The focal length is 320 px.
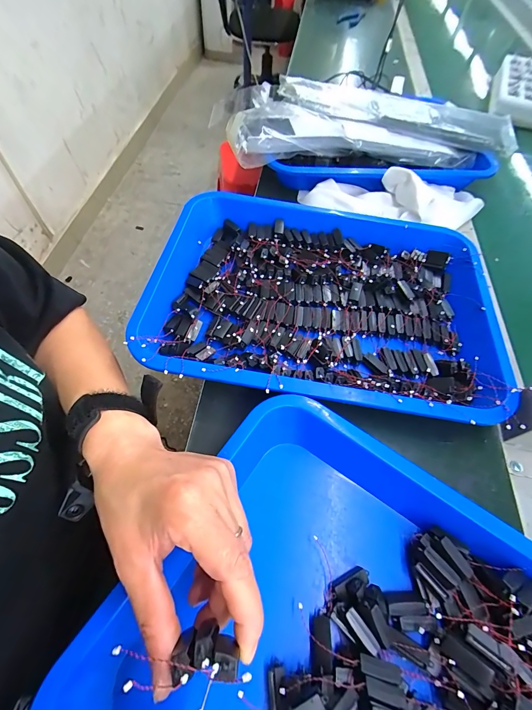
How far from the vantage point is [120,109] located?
1.491m

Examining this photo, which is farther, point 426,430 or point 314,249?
point 314,249

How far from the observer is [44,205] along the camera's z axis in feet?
3.835

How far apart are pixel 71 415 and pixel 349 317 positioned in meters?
0.281

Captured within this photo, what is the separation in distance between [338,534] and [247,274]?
277 mm

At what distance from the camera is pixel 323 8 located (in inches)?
42.33

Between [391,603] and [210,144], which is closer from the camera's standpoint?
[391,603]

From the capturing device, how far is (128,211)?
5.001 ft

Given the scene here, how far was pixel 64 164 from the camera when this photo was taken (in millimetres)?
1231

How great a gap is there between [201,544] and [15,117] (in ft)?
4.640

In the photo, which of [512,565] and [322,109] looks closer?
[512,565]

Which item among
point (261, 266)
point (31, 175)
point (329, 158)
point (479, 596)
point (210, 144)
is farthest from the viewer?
point (210, 144)

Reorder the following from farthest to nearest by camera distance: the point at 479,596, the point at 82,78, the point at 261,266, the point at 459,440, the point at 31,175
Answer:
the point at 82,78
the point at 31,175
the point at 261,266
the point at 459,440
the point at 479,596

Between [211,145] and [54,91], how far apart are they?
0.649m

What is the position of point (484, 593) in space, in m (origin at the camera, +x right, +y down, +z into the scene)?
(0.157, 0.171, 0.228)

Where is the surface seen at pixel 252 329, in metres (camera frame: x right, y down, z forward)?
(-0.014, -0.028, 0.341)

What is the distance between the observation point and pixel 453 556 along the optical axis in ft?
0.763

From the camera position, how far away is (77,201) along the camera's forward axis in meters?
1.330

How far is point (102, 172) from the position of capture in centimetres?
140.2

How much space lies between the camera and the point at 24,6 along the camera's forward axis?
979 millimetres

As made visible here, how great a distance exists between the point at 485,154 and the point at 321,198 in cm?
28.3

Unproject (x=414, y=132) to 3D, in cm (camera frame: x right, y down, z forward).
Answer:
(22.9, -34.4, 48.8)

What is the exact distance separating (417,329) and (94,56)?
1753mm
